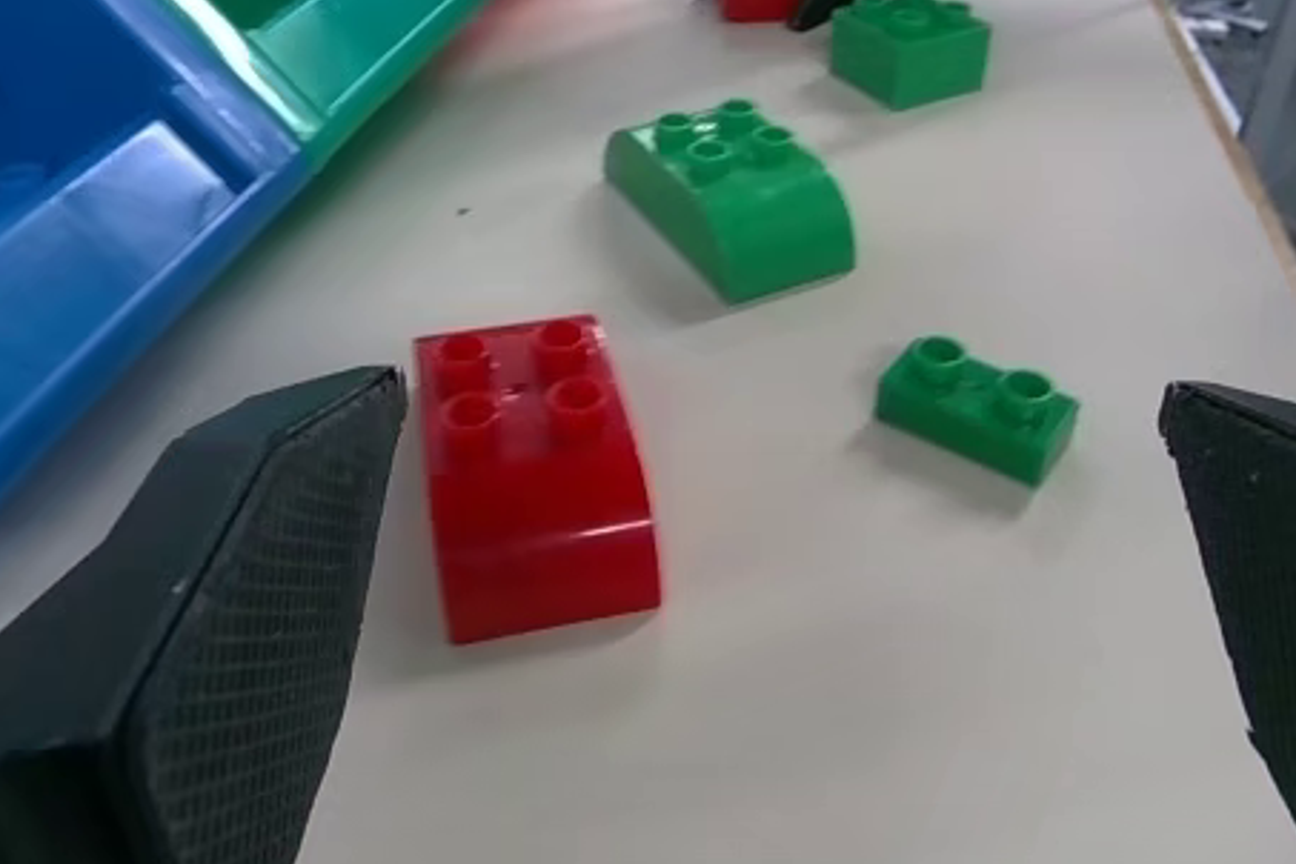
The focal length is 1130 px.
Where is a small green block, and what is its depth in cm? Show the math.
Position in the image: (722, 181)
Endpoints: (682, 250), (794, 140)
Size in the image = √((794 - 682)² + (250 - 140)²) = 157 px
Real size ≈ 3.4 cm
Depth = focal length × real size / size in the image = 1130 × 3.4 / 157 = 24.5 cm
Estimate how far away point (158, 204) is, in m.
0.19
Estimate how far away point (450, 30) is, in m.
0.29
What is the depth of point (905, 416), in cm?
20.2
